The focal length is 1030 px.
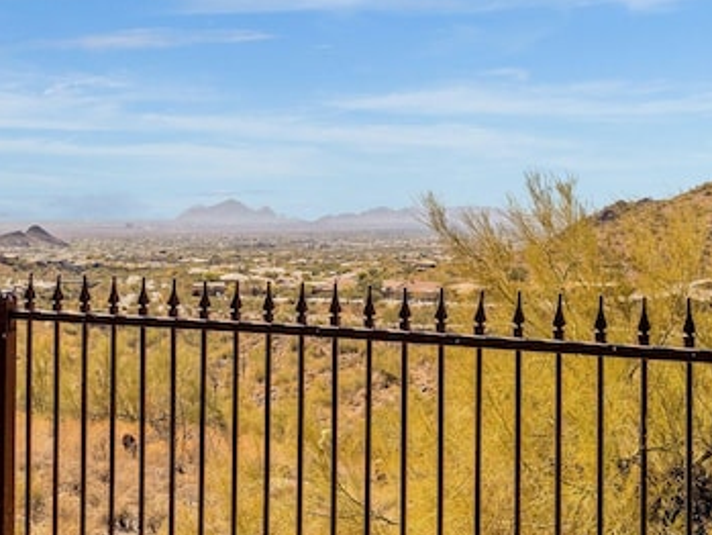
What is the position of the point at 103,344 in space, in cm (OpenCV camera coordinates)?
(-490, 148, 1986)

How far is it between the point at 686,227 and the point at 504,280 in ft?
5.35

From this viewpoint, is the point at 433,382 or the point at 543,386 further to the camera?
the point at 433,382

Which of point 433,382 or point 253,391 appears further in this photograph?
point 253,391

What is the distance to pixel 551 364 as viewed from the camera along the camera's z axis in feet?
26.6

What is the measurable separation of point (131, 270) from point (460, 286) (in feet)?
138

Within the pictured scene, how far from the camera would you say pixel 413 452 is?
28.6ft

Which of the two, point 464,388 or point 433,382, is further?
point 433,382

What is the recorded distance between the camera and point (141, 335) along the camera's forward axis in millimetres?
4785

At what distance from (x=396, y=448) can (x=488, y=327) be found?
137 centimetres

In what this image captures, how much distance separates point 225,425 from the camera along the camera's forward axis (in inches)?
566

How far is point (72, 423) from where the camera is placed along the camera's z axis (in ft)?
50.3

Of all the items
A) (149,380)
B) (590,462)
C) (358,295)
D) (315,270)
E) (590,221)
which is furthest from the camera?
(315,270)

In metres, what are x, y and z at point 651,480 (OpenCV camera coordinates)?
(2.16, 1.56, 7.87)

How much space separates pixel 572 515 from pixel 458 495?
34.2 inches

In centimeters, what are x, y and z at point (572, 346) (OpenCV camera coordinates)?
(84, 30, 413)

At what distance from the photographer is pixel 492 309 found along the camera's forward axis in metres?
9.46

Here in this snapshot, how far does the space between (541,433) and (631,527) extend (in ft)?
2.97

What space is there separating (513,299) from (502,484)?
176cm

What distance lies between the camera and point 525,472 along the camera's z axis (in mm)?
8099

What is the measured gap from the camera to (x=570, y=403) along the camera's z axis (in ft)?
25.7

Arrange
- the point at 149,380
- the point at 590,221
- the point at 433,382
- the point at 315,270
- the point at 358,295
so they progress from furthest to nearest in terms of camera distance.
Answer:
the point at 315,270, the point at 358,295, the point at 149,380, the point at 433,382, the point at 590,221

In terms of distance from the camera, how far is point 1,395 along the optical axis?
197 inches
